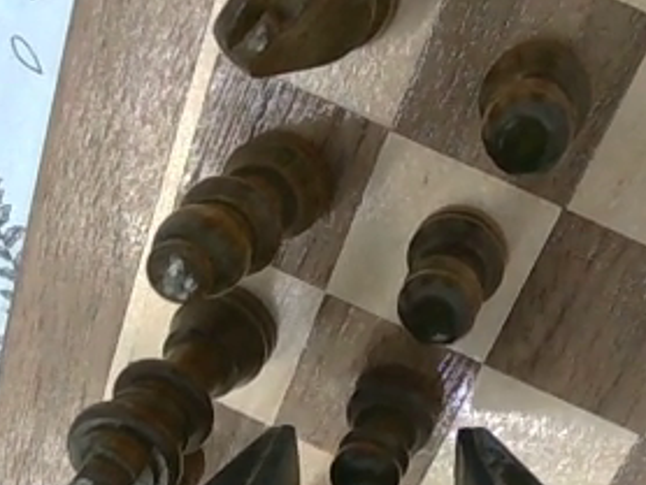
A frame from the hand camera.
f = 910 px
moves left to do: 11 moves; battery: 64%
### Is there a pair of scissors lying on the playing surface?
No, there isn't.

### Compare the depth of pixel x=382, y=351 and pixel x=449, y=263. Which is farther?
The farther one is pixel x=382, y=351.

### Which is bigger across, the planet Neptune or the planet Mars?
Neptune is much bigger across than Mars.

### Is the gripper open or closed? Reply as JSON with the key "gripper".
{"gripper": "open"}

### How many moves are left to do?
11 moves

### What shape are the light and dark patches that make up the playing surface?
They are square.

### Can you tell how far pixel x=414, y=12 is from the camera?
138 mm.

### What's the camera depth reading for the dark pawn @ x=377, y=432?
144 mm from the camera.

